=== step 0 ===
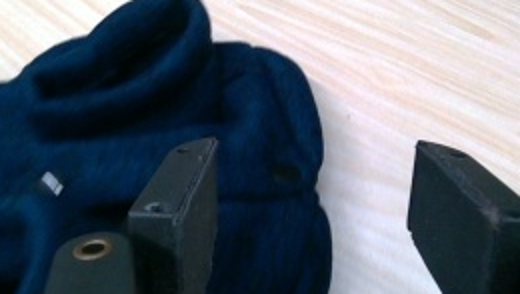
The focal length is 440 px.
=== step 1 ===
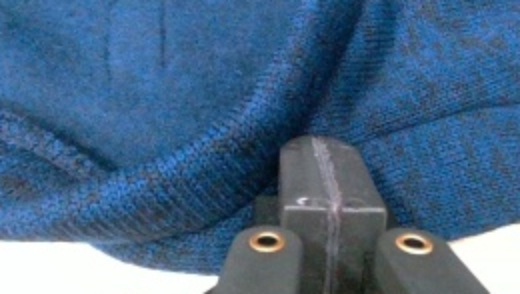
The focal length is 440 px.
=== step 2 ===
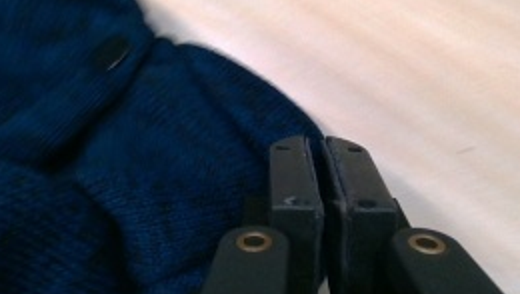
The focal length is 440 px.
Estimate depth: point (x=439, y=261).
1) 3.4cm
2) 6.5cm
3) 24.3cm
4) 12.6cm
2
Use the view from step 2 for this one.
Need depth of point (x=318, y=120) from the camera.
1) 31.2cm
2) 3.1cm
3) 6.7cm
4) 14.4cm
4
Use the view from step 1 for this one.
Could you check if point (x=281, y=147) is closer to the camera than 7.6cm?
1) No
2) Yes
1
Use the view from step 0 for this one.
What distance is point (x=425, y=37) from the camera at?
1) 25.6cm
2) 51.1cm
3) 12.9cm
1
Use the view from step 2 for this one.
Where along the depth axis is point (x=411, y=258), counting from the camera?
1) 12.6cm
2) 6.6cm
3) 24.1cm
2
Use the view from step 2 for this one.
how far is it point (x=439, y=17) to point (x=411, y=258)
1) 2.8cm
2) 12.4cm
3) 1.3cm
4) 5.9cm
2
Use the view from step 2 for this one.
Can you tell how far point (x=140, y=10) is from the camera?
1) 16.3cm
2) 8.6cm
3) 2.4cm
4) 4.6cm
1
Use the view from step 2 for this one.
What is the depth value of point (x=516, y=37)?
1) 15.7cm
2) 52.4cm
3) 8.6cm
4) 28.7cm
1
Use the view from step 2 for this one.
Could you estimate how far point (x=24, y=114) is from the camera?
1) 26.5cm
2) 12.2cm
2
